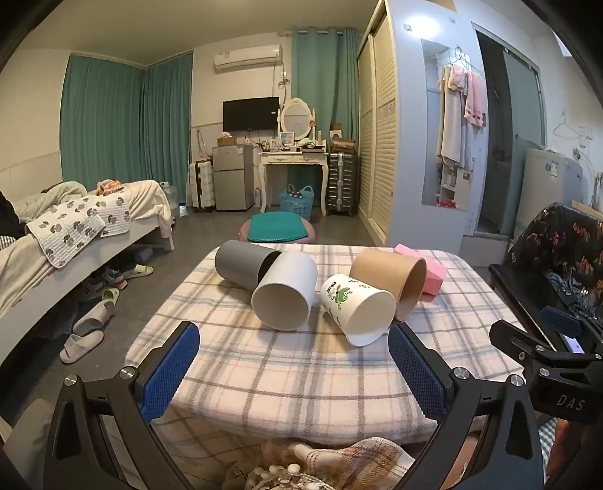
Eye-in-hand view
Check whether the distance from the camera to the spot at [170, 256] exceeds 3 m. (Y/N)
N
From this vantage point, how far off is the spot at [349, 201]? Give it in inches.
Somewhere near 96 in.
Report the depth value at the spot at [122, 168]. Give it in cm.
248 cm from the camera.
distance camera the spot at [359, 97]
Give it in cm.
I'd estimate 222 cm.
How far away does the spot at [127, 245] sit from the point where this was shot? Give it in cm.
I'd estimate 118 cm.
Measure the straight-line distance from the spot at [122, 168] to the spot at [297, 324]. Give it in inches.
Looks like 140 in.
